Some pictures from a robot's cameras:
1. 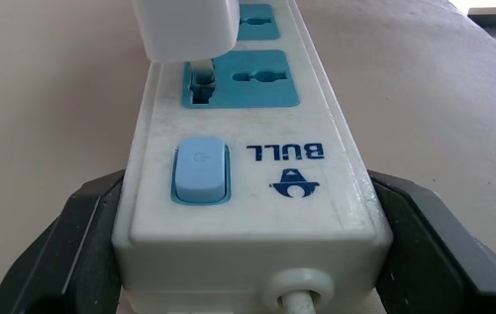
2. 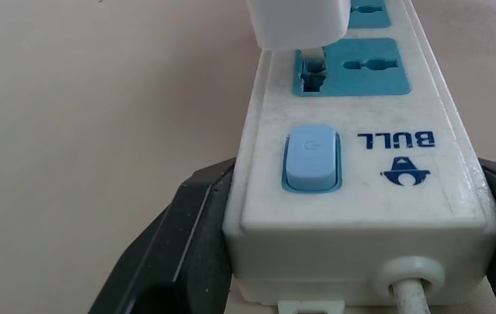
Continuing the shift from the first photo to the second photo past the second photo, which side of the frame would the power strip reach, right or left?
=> right
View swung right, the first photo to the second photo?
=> no
